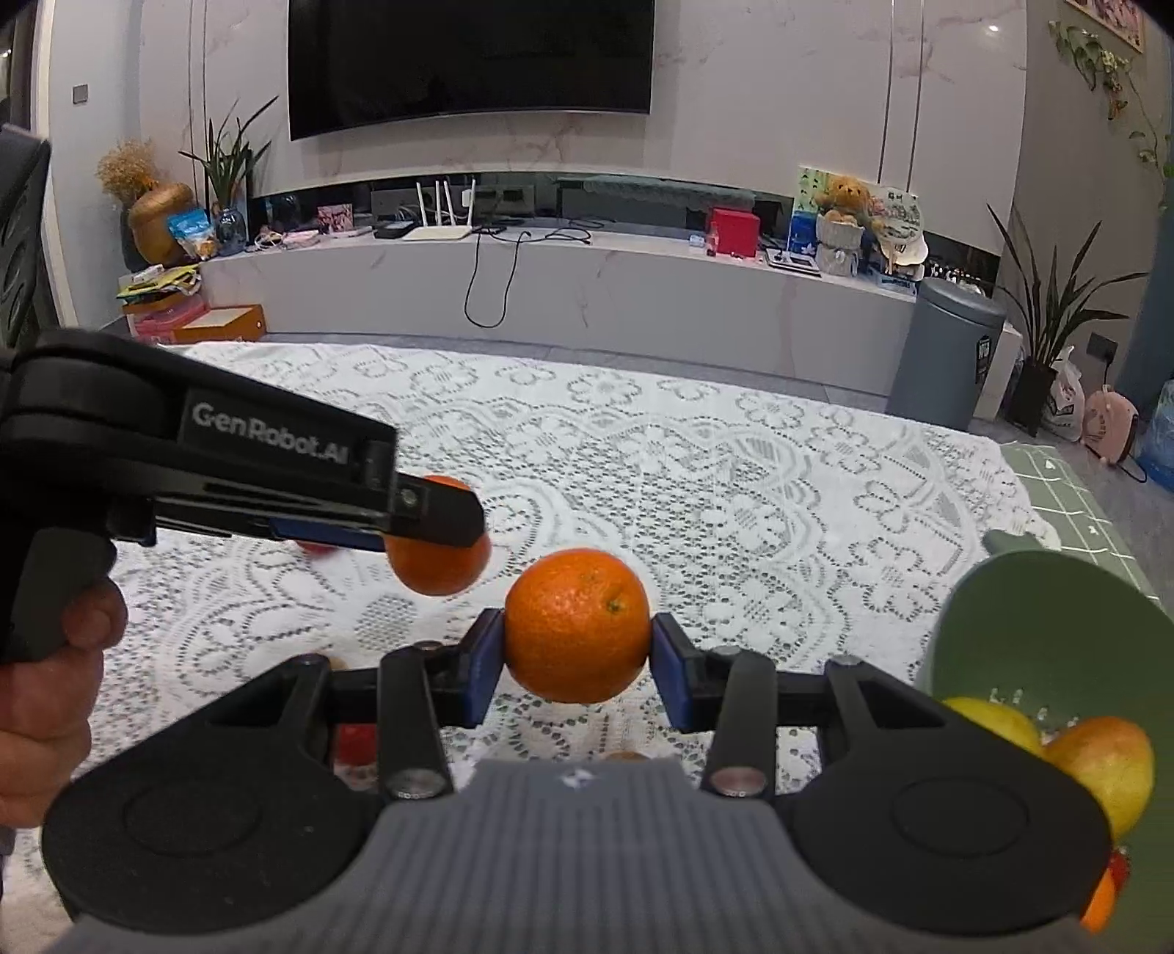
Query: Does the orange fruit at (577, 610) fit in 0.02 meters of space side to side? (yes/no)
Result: No.
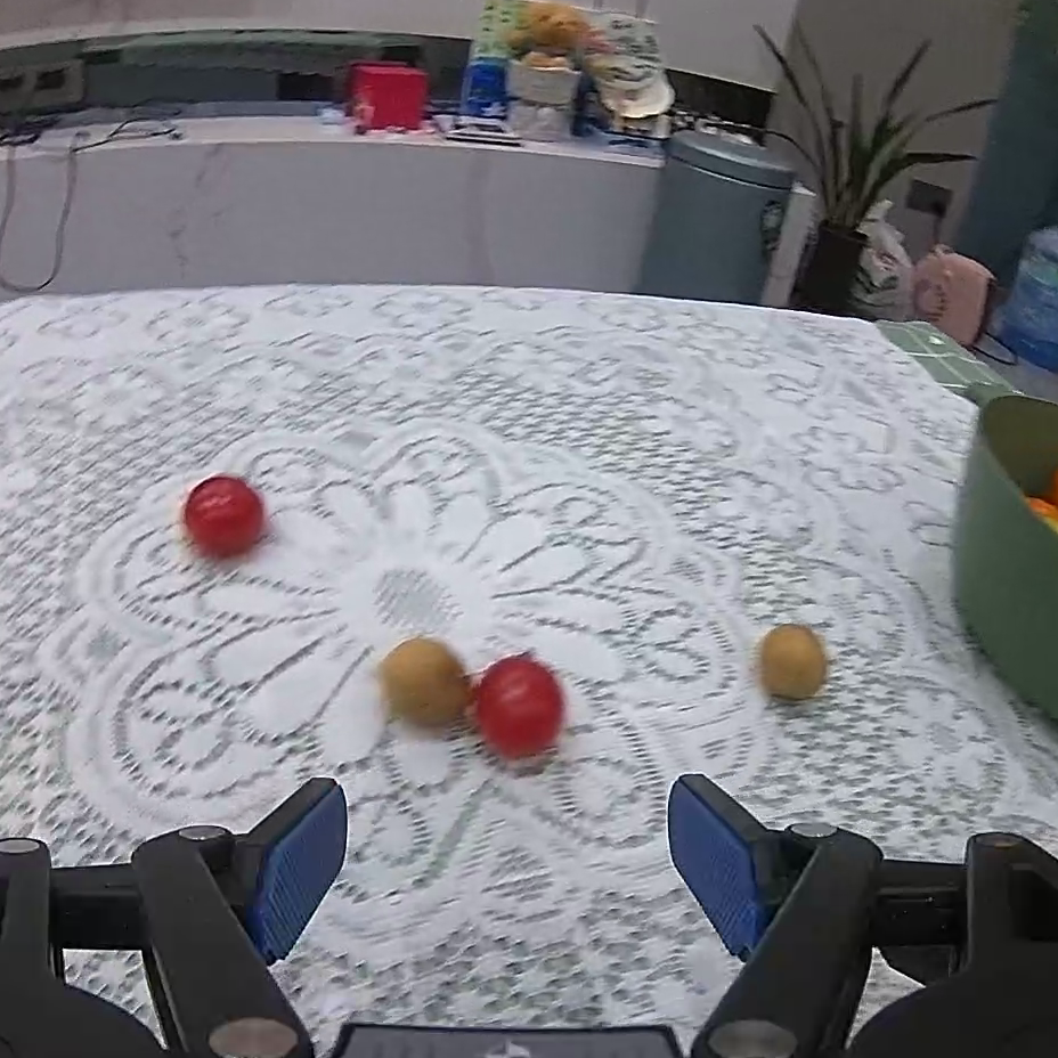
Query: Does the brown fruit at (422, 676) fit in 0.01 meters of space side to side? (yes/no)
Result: No.
